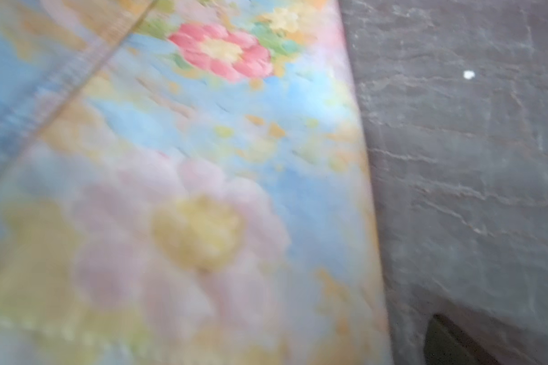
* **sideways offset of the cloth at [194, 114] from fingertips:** Left 34 millimetres.
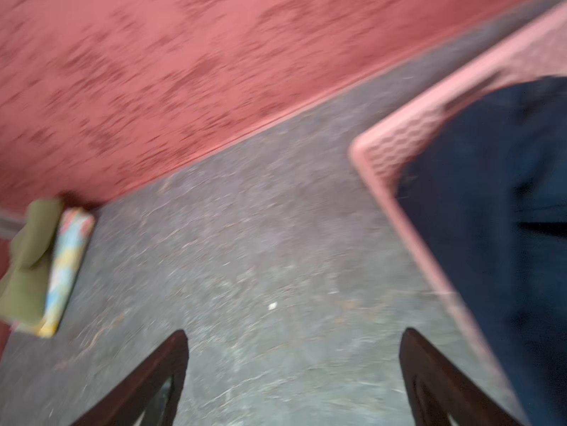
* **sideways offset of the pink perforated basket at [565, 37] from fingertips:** Right 238 millimetres.
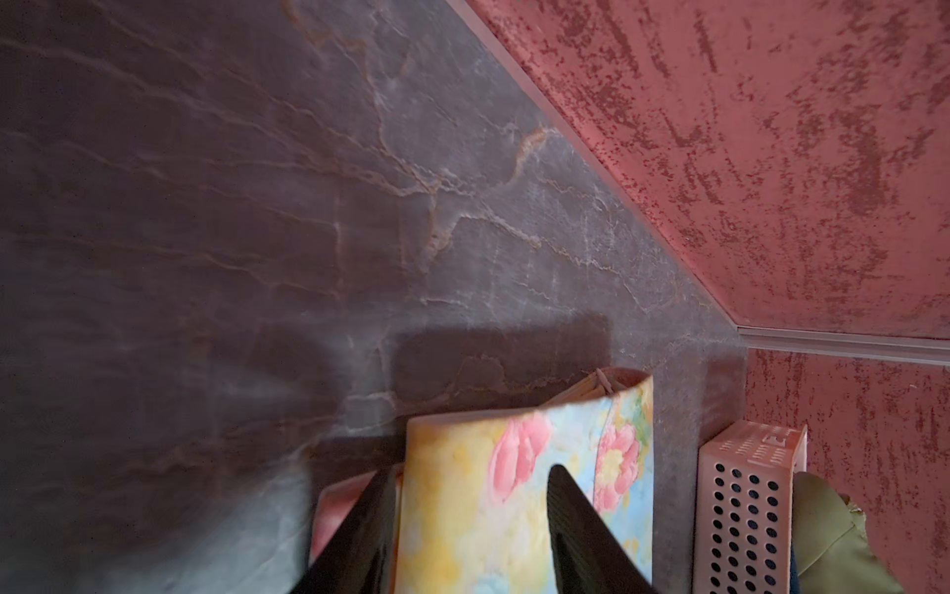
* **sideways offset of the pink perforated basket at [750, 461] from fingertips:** Right 306 millimetres.
